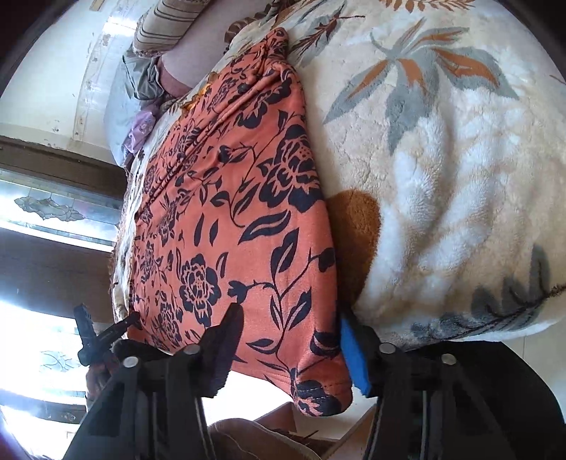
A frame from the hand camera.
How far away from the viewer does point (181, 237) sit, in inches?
Approximately 9.2 in.
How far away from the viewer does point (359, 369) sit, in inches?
Approximately 2.9 in.
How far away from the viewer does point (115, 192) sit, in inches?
Approximately 41.3 in.
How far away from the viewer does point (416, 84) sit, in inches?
Approximately 3.4 in.
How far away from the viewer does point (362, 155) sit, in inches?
Approximately 4.4 in.
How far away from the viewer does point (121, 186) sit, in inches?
Approximately 42.3 in.
